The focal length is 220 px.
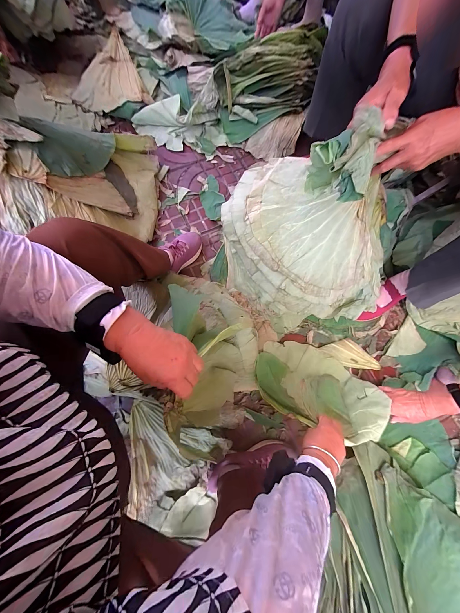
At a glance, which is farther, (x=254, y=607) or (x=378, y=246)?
(x=378, y=246)

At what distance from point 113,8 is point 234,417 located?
73.46 inches

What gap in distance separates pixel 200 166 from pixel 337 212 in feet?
1.955

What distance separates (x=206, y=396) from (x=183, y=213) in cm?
65.0

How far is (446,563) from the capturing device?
490 millimetres

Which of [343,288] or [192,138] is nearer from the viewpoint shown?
[343,288]

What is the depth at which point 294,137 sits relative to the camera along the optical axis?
0.801 meters

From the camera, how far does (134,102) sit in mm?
824

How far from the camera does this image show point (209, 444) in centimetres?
60.4

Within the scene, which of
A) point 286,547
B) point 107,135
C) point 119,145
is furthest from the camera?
point 119,145

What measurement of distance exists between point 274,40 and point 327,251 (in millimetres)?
818

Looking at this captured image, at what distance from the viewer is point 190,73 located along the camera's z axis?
2.747ft

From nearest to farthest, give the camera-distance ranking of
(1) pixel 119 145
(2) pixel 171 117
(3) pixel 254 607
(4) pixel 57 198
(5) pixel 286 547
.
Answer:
(3) pixel 254 607 → (5) pixel 286 547 → (4) pixel 57 198 → (1) pixel 119 145 → (2) pixel 171 117

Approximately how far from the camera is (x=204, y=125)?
86.9 centimetres

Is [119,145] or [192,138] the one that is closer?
[119,145]

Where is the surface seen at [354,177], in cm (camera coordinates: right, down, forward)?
(21.1, -21.8, 36.6)

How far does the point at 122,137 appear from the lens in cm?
73.7

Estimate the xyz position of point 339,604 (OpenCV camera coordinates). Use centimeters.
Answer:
(21.2, 58.0, 42.1)

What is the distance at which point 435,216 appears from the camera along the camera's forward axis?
2.389ft

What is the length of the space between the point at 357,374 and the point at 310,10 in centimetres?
152.7

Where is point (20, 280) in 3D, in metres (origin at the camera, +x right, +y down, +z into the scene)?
(-0.228, -0.028, 0.235)

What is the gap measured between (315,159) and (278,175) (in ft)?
0.619

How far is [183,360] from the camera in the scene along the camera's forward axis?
28.3 centimetres
